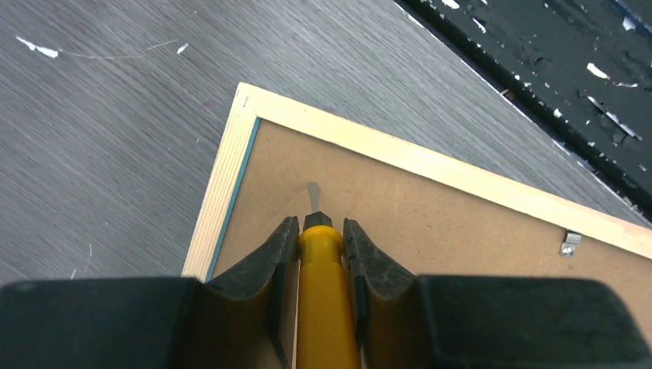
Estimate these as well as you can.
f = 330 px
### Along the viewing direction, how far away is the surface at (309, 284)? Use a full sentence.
The z-distance from the camera to the surface at (309, 284) is 10.2 cm.

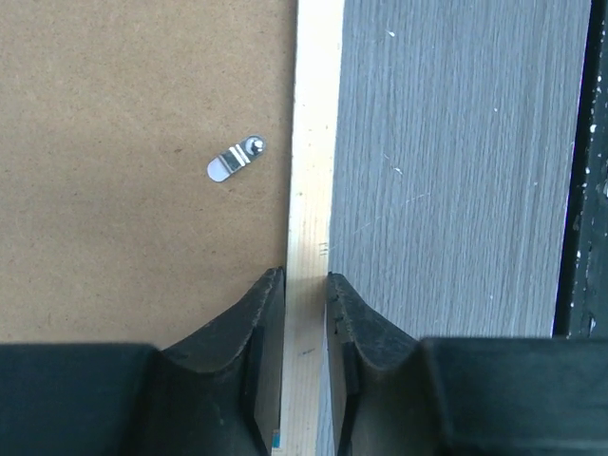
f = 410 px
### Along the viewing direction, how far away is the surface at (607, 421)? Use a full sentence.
The z-distance from the camera to the surface at (607, 421) is 3.0 cm.

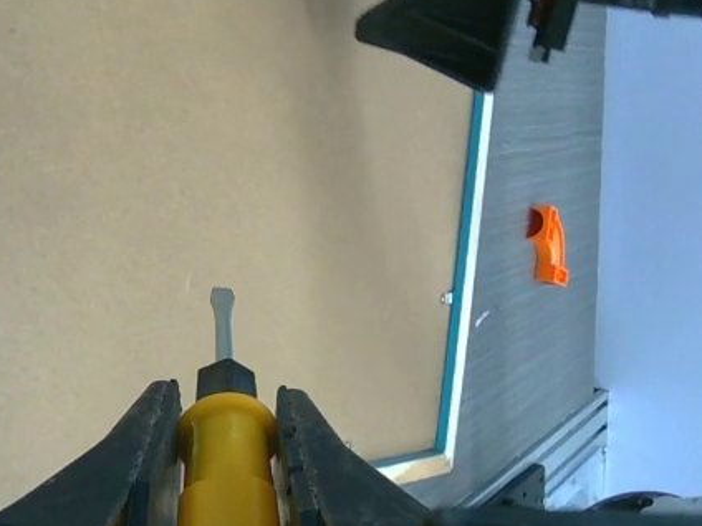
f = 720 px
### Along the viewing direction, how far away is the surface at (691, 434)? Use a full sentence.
The z-distance from the camera to the surface at (691, 434) is 85.9 cm.

